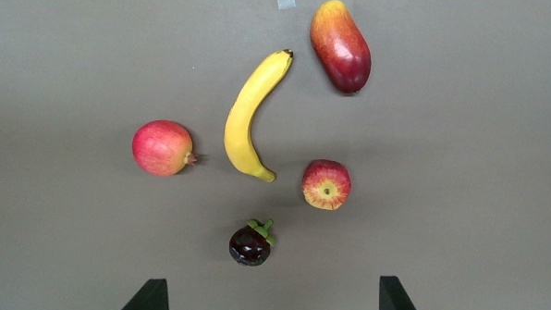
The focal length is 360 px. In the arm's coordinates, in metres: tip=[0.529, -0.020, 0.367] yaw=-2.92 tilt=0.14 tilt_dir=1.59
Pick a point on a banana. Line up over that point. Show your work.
Banana: pixel (272, 69)
Going straight down, the gripper lands at: (298, 135)
Error right in the image ~ -0.033 m
Error up in the image ~ 0.097 m
Image right, in the arm's axes = (cos(yaw), sin(yaw)) = (cos(-2.92), sin(-2.92)) = (-0.976, -0.220)
Image up, in the arm's axes = (-sin(yaw), cos(yaw)) = (0.220, -0.976)
Move = error right * image right + error up * image up = -0.033 * (-0.976, -0.220) + 0.097 * (0.220, -0.976) = (0.054, -0.087) m
Goal = tip + move = (0.529, -0.020) + (0.054, -0.087) = (0.583, -0.107) m
Distance to move = sqrt(0.054**2 + (-0.087)**2) = 0.102 m
Already lined up (within 0.02 m)? 0.102 >= 0.02, so no
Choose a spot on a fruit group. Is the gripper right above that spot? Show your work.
Fruit group: pixel (342, 49)
Going straight down, the gripper lands at: (298, 135)
Error right in the image ~ 0.060 m
Error up in the image ~ 0.120 m
Image right, in the arm's axes = (cos(yaw), sin(yaw)) = (cos(-2.92), sin(-2.92)) = (-0.976, -0.220)
Image up, in the arm's axes = (-sin(yaw), cos(yaw)) = (0.220, -0.976)
Move = error right * image right + error up * image up = 0.060 * (-0.976, -0.220) + 0.120 * (0.220, -0.976) = (-0.032, -0.130) m
Goal = tip + move = (0.529, -0.020) + (-0.032, -0.130) = (0.497, -0.150) m
Distance to move = sqrt((-0.032)**2 + (-0.130)**2) = 0.134 m
Lined up (within 0.02 m)? 0.134 >= 0.02, so no
